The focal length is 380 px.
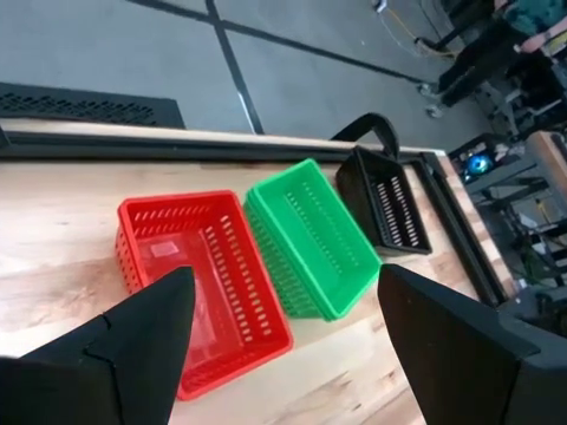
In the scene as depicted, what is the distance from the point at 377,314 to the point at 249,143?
0.28 metres

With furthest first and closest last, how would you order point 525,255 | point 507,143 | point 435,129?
point 435,129 → point 525,255 → point 507,143

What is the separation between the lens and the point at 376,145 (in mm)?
716

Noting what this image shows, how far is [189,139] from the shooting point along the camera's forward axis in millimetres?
422

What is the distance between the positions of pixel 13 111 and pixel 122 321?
71.5cm

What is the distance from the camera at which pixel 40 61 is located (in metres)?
1.32

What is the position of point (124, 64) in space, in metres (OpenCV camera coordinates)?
(-0.672, -0.626, 1.562)

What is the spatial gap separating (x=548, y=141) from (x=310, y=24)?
1.77 meters

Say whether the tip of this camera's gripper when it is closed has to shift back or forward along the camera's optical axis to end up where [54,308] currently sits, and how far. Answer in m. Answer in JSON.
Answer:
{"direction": "forward", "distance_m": 0.167}

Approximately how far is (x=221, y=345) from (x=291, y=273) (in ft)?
0.32

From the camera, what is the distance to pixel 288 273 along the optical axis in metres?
0.39

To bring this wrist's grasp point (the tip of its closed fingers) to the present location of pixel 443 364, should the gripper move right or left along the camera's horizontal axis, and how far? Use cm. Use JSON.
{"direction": "right", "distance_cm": 3.1}

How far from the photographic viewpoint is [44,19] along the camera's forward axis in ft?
4.64

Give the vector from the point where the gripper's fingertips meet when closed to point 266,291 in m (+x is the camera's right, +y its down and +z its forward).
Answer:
(-0.016, 0.047, 0.219)

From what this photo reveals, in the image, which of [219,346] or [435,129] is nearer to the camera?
[219,346]

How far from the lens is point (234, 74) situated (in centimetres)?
199.5

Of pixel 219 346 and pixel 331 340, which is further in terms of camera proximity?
pixel 331 340

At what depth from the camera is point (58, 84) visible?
1.33 meters

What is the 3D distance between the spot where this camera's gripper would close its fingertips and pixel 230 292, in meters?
0.26

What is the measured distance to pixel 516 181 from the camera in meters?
2.62

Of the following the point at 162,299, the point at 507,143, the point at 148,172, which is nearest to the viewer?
the point at 162,299

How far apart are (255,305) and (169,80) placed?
158.0cm

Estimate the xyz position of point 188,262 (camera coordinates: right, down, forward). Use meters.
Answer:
(-0.092, 0.048, 0.360)

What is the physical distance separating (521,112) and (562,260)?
5.832ft

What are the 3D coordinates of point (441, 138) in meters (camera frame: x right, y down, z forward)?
(1.332, -0.628, 3.376)

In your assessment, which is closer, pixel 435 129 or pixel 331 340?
pixel 331 340

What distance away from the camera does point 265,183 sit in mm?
384
